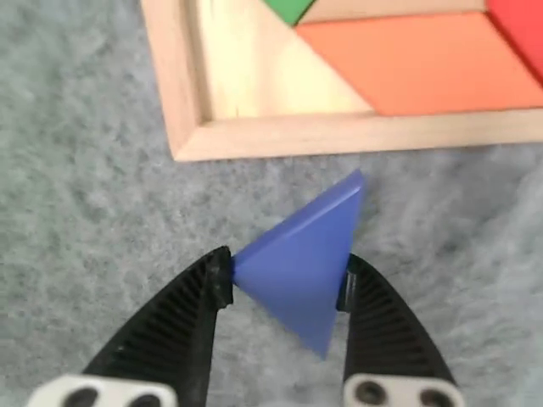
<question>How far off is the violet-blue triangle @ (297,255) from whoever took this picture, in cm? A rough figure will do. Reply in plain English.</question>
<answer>It's 12 centimetres away.</answer>
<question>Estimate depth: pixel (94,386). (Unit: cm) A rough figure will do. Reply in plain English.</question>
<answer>That's 7 centimetres.</answer>
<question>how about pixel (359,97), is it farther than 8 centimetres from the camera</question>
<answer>yes</answer>
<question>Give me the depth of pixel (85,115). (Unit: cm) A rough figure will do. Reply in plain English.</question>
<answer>I'd estimate 13 centimetres.</answer>
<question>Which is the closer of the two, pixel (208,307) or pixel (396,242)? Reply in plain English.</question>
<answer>That's pixel (208,307).</answer>
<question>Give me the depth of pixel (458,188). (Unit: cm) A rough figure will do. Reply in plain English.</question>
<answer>The camera is 15 centimetres from pixel (458,188).</answer>
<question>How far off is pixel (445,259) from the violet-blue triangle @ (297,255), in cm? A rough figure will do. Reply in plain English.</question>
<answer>My estimate is 8 centimetres.</answer>
